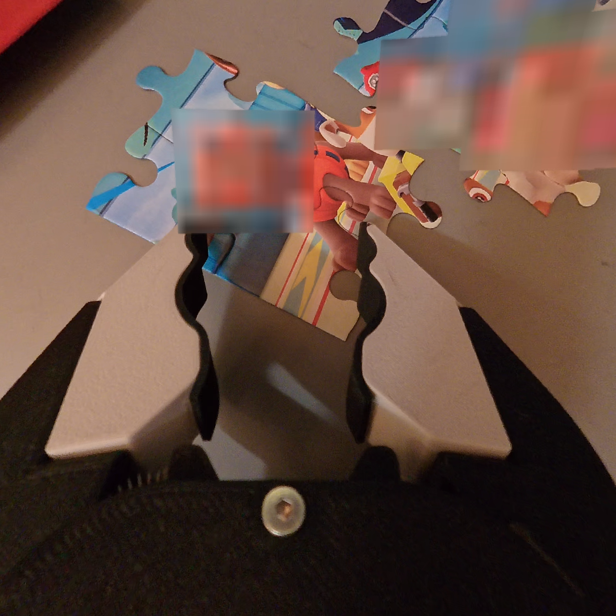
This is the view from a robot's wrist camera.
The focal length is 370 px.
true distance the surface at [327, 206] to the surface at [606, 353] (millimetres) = 130
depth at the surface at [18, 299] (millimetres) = 137
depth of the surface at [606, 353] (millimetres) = 163
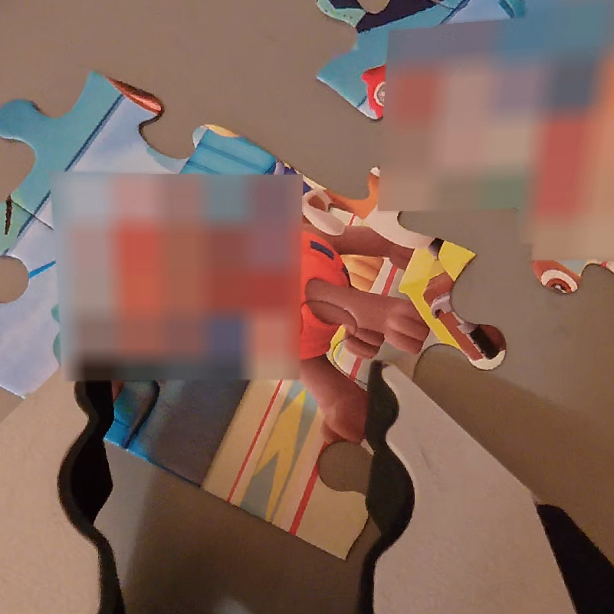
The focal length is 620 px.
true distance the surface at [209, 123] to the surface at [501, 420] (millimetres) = 111
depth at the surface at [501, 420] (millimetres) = 159
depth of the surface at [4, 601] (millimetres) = 67
